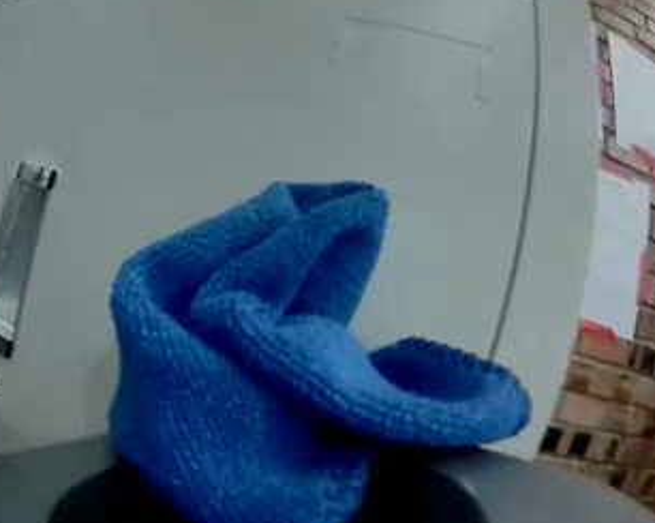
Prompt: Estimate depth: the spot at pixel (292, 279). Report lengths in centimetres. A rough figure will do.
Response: 8 cm

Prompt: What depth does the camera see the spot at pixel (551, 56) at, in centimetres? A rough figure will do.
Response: 11 cm

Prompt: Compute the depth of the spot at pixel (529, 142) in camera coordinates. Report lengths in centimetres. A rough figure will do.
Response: 11 cm

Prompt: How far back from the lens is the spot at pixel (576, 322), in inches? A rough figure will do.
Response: 4 in

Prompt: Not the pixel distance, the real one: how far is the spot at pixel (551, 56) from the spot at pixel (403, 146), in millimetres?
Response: 83 mm

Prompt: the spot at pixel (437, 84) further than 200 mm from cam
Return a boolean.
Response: false

